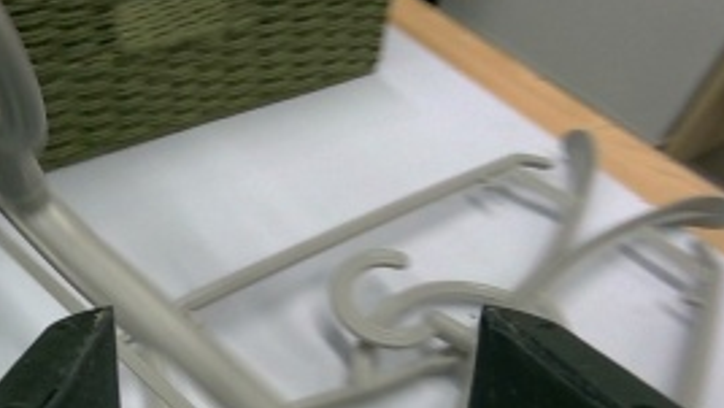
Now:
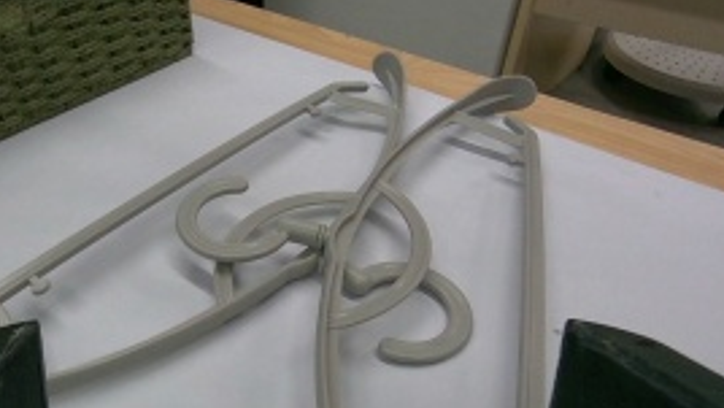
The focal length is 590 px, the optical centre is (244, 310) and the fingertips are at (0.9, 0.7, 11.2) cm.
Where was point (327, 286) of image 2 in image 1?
[463, 391]
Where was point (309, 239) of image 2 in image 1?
[455, 341]
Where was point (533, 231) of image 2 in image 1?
[690, 389]
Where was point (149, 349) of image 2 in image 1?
out of view
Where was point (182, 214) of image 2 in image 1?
[338, 281]
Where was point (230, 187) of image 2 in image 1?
[391, 261]
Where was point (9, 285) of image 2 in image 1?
[167, 317]
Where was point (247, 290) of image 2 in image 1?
[383, 378]
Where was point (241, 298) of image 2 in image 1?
[376, 386]
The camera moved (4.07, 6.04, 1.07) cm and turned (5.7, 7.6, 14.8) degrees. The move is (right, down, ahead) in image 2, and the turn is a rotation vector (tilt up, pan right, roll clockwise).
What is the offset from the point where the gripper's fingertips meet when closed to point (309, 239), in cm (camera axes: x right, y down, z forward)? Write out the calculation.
In image 1: (455, 341)
Lens distortion: small
Without the rotation = (455, 341) rotated by (-5.7, -7.6, -14.8) degrees = (380, 354)
Disparity in y = 354 - 239 = 115 px
Pixels from centre = 354 - 310 = 44 px
Depth = (focal length * move down - pixels from centre * move ahead) / disparity = (590 * 6.04 - 44 * 1.07) / 115 = (3563.6 - 47.08) / 115 = 3516.52 / 115 = 30.6 cm
Right of the camera = (x - centre x) * depth / focal length = (309 - 244) * 30.6 / 590 = 3.4 cm
Down from the camera = (y - centre y) * depth / focal length = (239 - 310) * 30.6 / 590 = -3.7 cm
From the fingertips = (right, down, depth) - fingertips = (3.4, -3.7, 30.6) - (0.9, 0.7, 11.2) = (2.5, -4.4, 19.4) cm
If I closed now, would that point be between the fingertips? no
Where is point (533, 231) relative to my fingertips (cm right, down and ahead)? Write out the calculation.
In image 1: (690, 389)
Lens distortion: small
Without the rotation = (690, 389) rotated by (-5.7, -7.6, -14.8) degrees = (593, 341)
Disparity in y = 341 - 231 = 110 px
Pixels from centre = 341 - 310 = 31 px
Depth = (focal length * move down - pixels from centre * move ahead) / disparity = (590 * 6.04 - 31 * 1.07) / 110 = (3563.6 - 33.17) / 110 = 3530.43 / 110 = 32.1 cm
Right of the camera = (x - centre x) * depth / focal length = (533 - 244) * 32.1 / 590 = 15.7 cm
Down from the camera = (y - centre y) * depth / focal length = (231 - 310) * 32.1 / 590 = -4.3 cm
From the fingertips = (right, down, depth) - fingertips = (15.7, -4.3, 32.1) - (0.9, 0.7, 11.2) = (14.8, -5.0, 20.9) cm
If I closed now, would that point be between the fingertips? no
